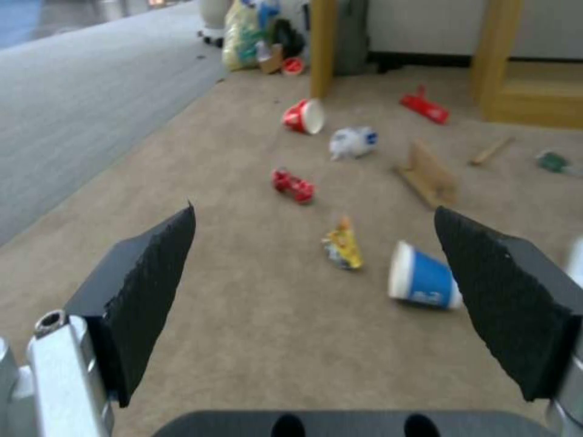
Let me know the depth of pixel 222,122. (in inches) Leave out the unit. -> 47.3
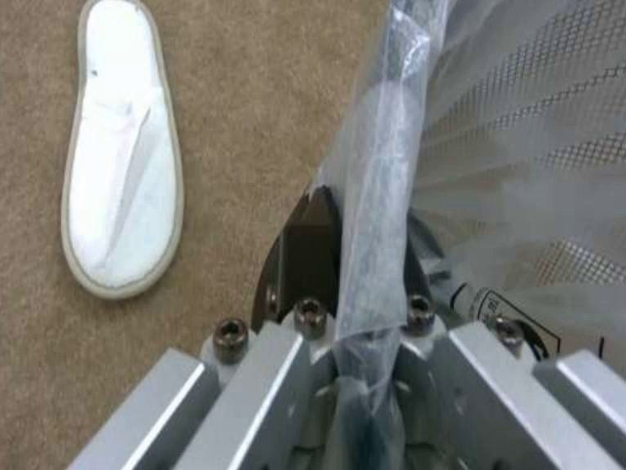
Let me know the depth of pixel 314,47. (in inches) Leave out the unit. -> 20.2
